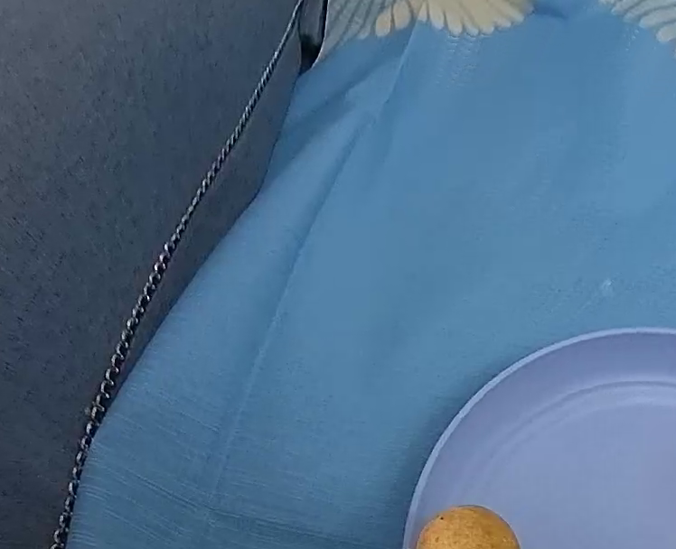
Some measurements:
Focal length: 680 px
<question>Quick one: the spot at (147, 46) or the spot at (496, 537), which is farther out from the camera?</question>
<answer>spot at (147, 46)</answer>
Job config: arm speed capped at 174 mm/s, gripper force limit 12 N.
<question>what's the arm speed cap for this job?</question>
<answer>The arm speed is capped at 174 mm/s.</answer>
<question>Which of the blue cloth at (583, 210) and the pale blue plate at (583, 436) is at the greater distance from the camera?</question>
<answer>blue cloth</answer>
<question>What's the depth of the spot at (41, 373) in this frame, in m? Digits only.</question>
<answer>0.209</answer>
<question>Now find how far the blue cloth at (583, 210) is from the pale blue plate at (583, 436). Use m. Digits only.</question>
<answer>0.130</answer>
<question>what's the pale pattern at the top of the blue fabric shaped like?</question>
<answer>petals or feathers, fanned out</answer>
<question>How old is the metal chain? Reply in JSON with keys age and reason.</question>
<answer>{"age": null, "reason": "can't tell a chain's age from a photo"}</answer>
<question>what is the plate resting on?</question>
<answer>the blue cloth</answer>
